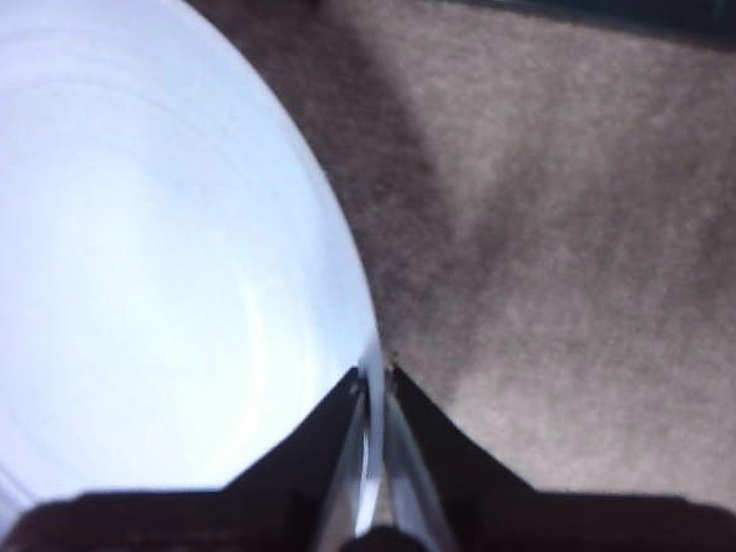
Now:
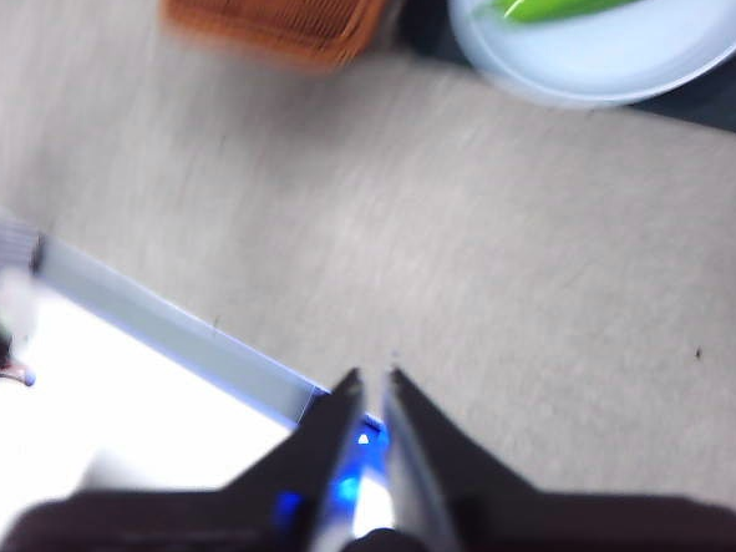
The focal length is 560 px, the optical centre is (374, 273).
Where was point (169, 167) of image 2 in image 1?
out of view
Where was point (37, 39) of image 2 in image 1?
out of view
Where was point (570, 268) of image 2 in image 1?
hidden
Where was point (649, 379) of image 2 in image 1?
out of view
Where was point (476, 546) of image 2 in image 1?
on the gripper
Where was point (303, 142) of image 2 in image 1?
out of view
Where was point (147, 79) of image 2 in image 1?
out of view
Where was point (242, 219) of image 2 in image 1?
out of view
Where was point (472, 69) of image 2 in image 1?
out of view
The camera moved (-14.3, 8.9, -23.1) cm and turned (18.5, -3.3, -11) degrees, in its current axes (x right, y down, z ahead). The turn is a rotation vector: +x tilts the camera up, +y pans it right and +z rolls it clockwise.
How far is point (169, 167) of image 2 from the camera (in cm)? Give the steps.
Same point in image 1: out of view, so can't triangulate
Estimated depth ≈ 50.1 cm
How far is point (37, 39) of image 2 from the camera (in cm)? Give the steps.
Same point in image 1: out of view, so can't triangulate
Estimated depth ≈ 59.4 cm
